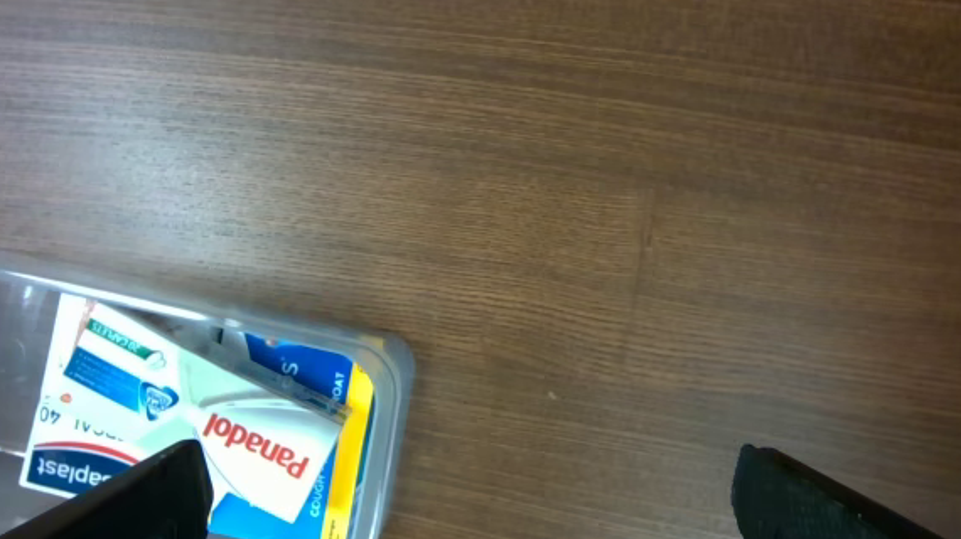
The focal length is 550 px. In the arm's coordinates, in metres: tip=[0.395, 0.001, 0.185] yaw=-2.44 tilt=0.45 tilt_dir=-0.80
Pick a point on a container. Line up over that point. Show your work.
Container: pixel (9, 285)
Where the gripper would land: (499, 342)
Offset right in the image ≈ -0.281 m
Offset up in the image ≈ 0.029 m
Image right, in the arm's axes = (cos(yaw), sin(yaw)) = (cos(-2.44), sin(-2.44)) = (-0.764, -0.645)
Image up, in the arm's axes = (-sin(yaw), cos(yaw)) = (0.645, -0.764)
Move = offset right · image right + offset up · image up = -0.281 · (-0.764, -0.645) + 0.029 · (0.645, -0.764) = (0.233, 0.159) m
New position = tip + move = (0.395, 0.001) + (0.233, 0.159) = (0.628, 0.160) m
Distance to move = √(0.233² + 0.159²) = 0.282 m
Lined up before the move (within 0.02 m)? 0.282 ≥ 0.02, so no
